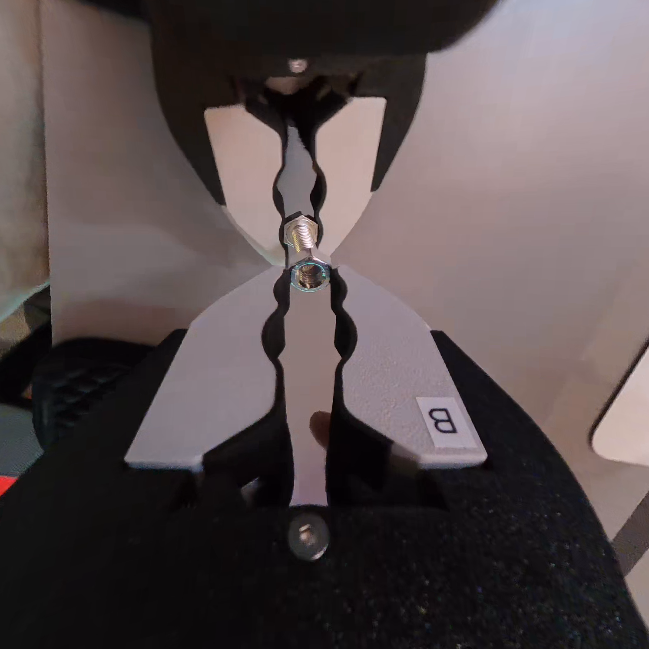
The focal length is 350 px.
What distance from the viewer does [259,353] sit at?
0.087 m

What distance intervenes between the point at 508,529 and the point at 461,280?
0.752 ft

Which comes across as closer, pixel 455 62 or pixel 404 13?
pixel 404 13

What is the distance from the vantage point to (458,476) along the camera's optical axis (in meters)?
0.065

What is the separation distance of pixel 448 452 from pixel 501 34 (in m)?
0.248

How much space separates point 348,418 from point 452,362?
31mm

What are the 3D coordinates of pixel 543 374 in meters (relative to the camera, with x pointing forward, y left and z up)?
(0.307, -0.184, -0.040)

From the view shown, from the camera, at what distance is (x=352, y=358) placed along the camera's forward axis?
87 mm

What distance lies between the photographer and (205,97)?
0.111 meters

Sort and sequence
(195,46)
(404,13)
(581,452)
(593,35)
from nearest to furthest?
(404,13), (195,46), (593,35), (581,452)

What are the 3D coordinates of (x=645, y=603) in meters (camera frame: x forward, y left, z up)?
(0.461, -0.381, -0.329)

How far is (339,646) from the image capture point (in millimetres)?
44

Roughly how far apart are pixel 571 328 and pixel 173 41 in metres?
0.322

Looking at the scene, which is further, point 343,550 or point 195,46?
point 195,46

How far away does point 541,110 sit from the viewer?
21.6 cm

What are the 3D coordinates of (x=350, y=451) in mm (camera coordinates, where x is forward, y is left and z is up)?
(76, -5, -26)

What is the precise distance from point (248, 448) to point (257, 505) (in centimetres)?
24.3

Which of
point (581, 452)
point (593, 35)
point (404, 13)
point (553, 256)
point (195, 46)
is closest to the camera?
point (404, 13)

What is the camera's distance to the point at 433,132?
0.218 meters

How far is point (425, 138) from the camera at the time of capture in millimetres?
219

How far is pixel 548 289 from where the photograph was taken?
27.2cm

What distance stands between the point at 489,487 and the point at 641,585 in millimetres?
577

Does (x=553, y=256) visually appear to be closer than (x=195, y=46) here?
No
